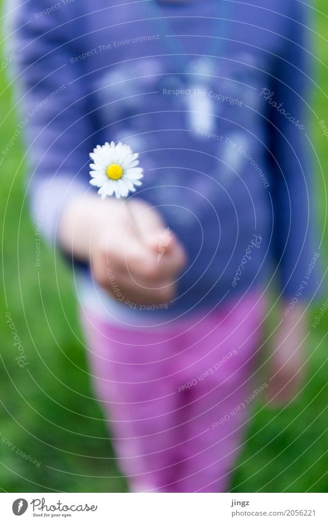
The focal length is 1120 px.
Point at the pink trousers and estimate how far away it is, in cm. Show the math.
Pixel: (178, 394)
Edges: (154, 490), (200, 316)
Size in pixels = √((200 − 154)² + (490 − 316)²) = 180 px
Physical size ≈ 23.0 cm
Depth = focal length × physical size ÷ size in pixels = 1120 × 23.0 ÷ 180 = 143.1 cm
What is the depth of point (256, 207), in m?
1.373
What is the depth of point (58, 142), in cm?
133.6
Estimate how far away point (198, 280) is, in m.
1.363
